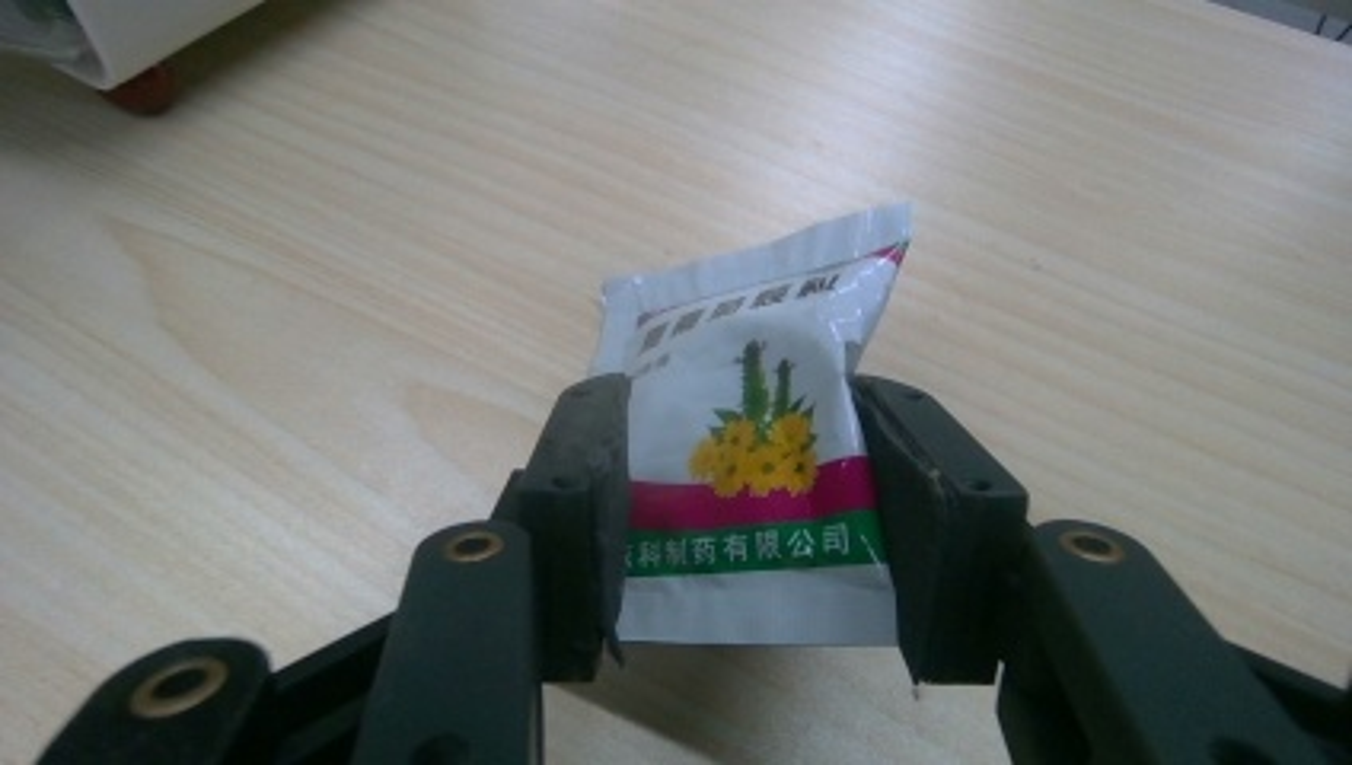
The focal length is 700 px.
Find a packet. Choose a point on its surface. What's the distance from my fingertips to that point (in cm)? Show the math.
Where the fingertips would meet: at (729, 422), depth ~ 11.2 cm
Packet: at (734, 329), depth ~ 9.4 cm
Ahead = object depth - fingertip depth = 9.4 - 11.2 = -1.8 cm
Right of the fingertips ~ -0.1 cm
Down from the fingertips ~ -1.4 cm
Total distance = sqrt(ahead**2 + right**2 + down**2) = sqrt((-1.8)**2 + (-0.1)**2 + (-1.4)**2) = 2.3 cm
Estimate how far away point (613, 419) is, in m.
0.088
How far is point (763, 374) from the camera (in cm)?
9.0
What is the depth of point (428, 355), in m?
0.148
